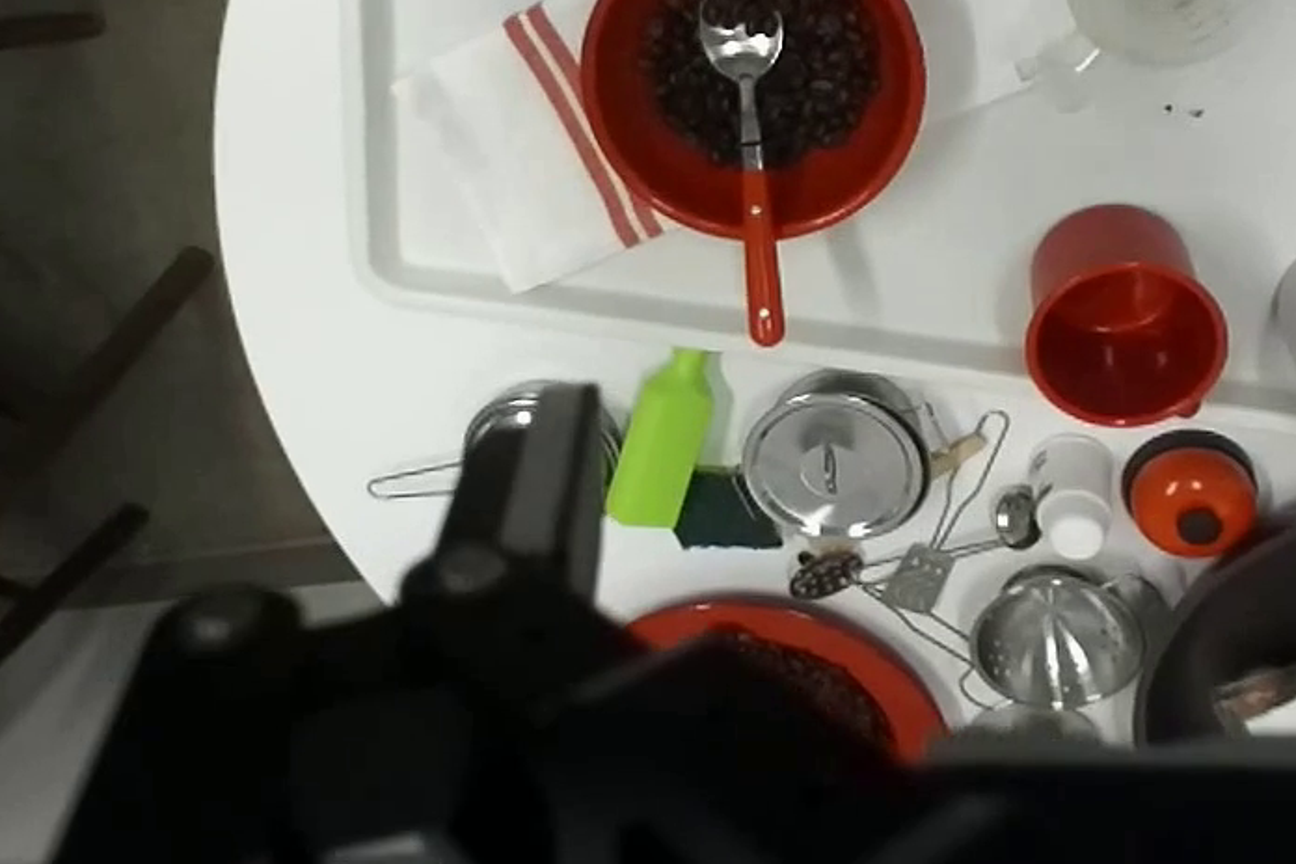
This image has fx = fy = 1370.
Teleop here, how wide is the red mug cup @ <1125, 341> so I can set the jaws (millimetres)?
95
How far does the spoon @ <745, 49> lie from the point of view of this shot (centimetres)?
68.9
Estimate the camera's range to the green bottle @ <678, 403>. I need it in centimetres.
78.8
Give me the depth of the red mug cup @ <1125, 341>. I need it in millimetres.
707
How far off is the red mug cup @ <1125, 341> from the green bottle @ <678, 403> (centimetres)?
25.0
